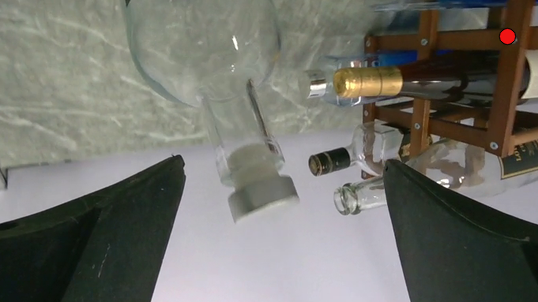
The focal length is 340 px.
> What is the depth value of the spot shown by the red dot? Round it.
31 cm
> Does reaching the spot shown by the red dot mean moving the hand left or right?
Right
